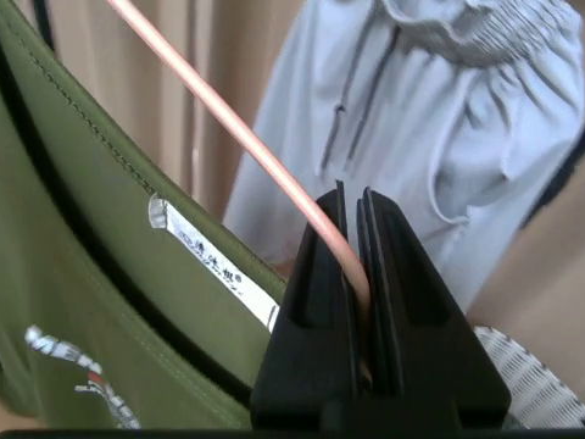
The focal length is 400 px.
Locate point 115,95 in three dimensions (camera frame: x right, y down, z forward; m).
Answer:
(-0.407, -0.285, 0.947)

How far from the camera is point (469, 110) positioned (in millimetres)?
325

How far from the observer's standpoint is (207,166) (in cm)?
93.4

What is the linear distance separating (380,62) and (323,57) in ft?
0.455

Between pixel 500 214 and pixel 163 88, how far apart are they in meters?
0.766

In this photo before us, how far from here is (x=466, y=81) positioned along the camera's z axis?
32.2 cm

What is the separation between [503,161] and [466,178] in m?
0.038

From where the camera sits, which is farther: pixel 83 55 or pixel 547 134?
pixel 83 55

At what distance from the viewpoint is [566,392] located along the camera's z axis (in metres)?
0.715

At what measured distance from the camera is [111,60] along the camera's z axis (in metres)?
0.876

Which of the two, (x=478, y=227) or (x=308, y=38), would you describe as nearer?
(x=478, y=227)

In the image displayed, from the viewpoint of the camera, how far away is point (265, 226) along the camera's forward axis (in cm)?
90.5

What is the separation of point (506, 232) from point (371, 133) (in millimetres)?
204

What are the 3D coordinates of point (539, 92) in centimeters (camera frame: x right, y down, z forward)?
(18.1, -9.3, 27.5)

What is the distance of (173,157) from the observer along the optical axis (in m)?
0.962

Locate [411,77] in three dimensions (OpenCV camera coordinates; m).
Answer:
(0.120, -0.143, 0.392)

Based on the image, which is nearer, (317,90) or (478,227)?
(478,227)

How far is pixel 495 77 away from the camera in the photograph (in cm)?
30.1

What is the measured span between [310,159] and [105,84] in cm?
56.9

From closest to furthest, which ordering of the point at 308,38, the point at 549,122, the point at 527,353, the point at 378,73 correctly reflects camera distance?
the point at 549,122 → the point at 378,73 → the point at 308,38 → the point at 527,353

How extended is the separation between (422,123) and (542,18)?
137 millimetres

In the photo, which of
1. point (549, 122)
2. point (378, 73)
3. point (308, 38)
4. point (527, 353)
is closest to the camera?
point (549, 122)

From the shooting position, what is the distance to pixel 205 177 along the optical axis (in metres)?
0.961
